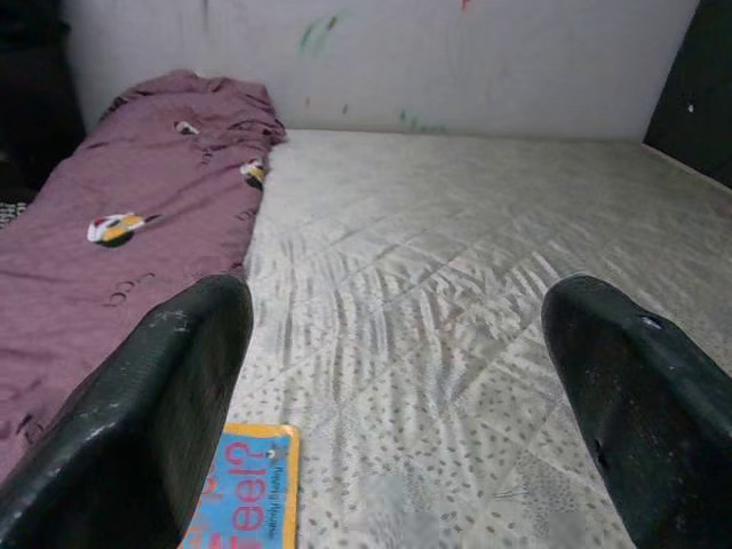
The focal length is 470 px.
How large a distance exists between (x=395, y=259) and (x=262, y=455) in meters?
0.449

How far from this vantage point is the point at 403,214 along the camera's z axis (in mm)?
988

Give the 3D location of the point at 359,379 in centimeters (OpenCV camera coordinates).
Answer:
(-1.1, 13.4, 58.8)

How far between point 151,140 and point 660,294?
1128 mm

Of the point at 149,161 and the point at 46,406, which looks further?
the point at 149,161

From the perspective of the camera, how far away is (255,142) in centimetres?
119.5

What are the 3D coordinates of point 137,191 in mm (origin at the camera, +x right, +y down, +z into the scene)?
(-468, -167, 935)

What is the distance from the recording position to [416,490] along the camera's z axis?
0.467 metres

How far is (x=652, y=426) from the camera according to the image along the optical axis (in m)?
0.067

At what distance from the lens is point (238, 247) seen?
2.653 ft

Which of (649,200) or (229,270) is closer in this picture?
(229,270)

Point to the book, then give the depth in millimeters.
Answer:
[246, 493], 439 millimeters

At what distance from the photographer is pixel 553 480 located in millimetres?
483

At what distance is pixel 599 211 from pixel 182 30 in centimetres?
119.7

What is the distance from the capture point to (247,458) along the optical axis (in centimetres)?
46.5

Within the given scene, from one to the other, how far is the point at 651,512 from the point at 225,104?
4.474 ft

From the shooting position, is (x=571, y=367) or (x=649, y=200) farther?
(x=649, y=200)

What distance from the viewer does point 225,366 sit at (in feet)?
0.292
